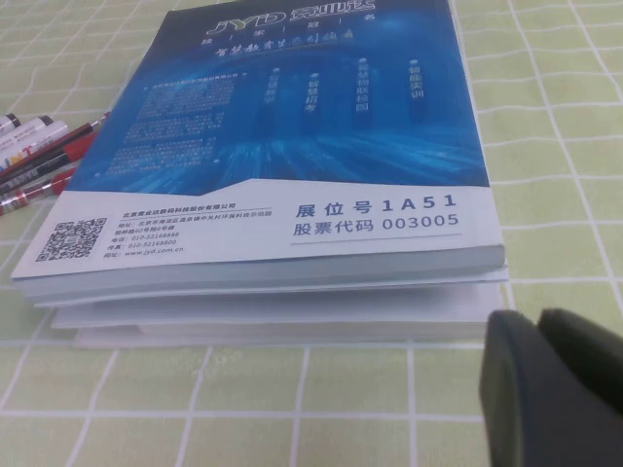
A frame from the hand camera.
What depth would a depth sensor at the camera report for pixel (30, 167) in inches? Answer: 15.7 inches
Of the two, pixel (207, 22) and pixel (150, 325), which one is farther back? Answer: Pixel (207, 22)
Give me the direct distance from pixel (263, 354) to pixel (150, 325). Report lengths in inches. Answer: 2.2 inches
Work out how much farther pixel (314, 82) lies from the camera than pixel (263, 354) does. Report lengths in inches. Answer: 2.8 inches
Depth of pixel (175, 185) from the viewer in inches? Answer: 11.6 inches
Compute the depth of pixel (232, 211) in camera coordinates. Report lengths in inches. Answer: 10.6 inches
